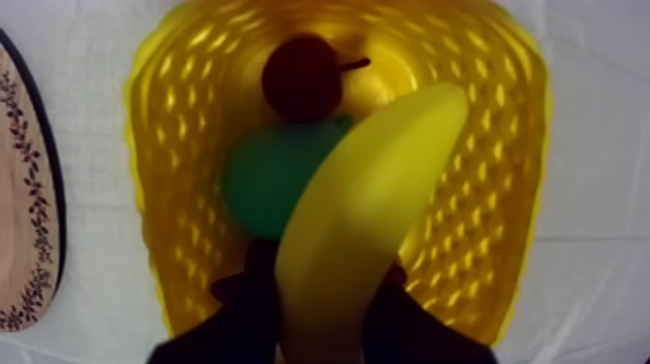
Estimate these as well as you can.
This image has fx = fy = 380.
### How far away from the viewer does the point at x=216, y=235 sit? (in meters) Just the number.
0.186

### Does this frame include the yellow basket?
Yes

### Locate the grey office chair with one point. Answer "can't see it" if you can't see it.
can't see it

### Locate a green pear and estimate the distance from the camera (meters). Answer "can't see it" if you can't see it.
x=262, y=184, 0.181 m

